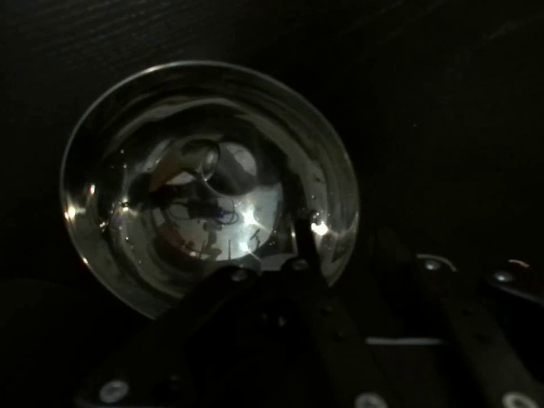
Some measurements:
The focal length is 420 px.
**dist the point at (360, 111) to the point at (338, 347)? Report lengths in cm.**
About 14.7 cm, straight-line.

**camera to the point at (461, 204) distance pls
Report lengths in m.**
Roughly 0.223 m.

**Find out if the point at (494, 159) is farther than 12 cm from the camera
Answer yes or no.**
Yes

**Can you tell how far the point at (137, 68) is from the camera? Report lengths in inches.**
It's 8.2 in away.

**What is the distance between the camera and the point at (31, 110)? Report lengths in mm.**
Somewhere near 219 mm.

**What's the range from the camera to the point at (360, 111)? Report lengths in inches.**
Roughly 8.2 in from the viewpoint.

